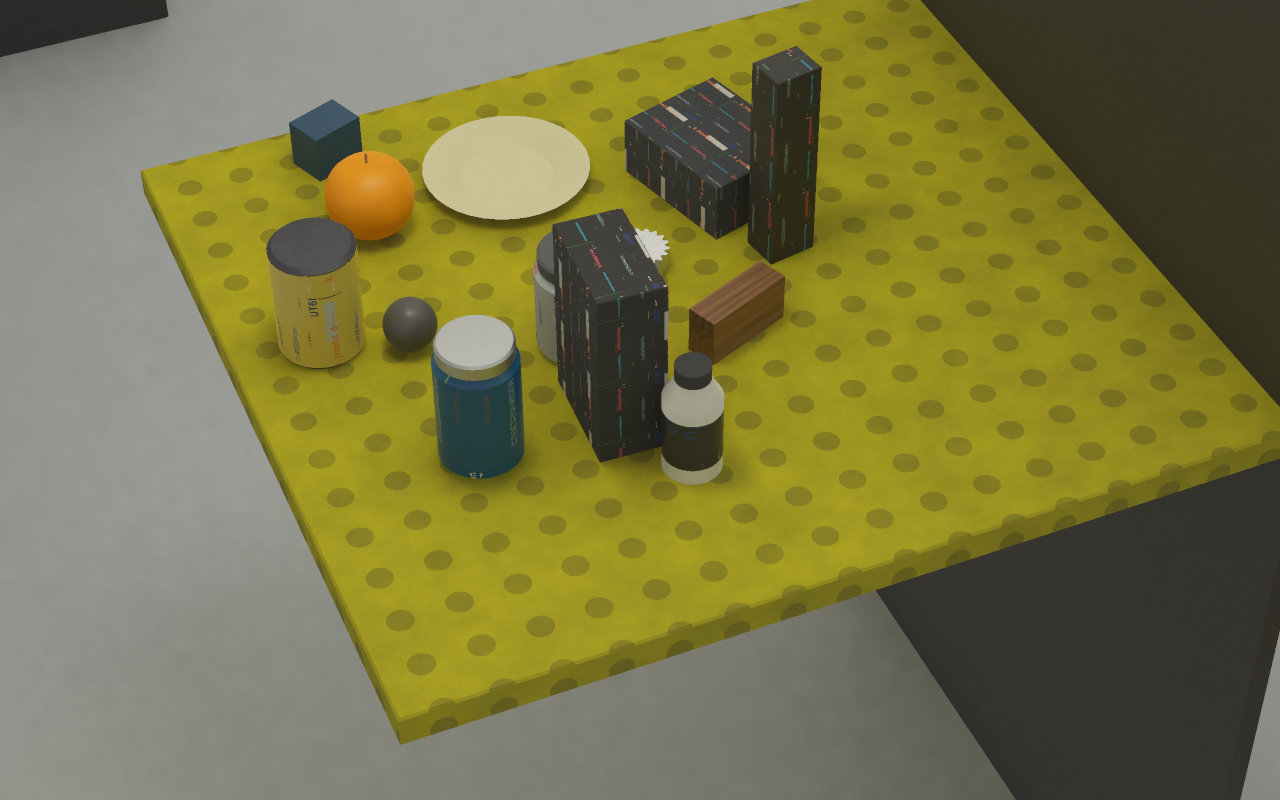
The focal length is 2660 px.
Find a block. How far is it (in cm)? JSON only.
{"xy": [736, 312], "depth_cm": 222.2}
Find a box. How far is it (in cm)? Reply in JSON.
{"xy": [783, 153], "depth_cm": 225.3}
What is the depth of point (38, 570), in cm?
323.5
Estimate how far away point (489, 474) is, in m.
2.13
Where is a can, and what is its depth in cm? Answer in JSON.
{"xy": [316, 292], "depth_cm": 217.4}
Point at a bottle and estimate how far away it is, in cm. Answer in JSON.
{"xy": [692, 421], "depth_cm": 208.5}
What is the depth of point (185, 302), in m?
3.60
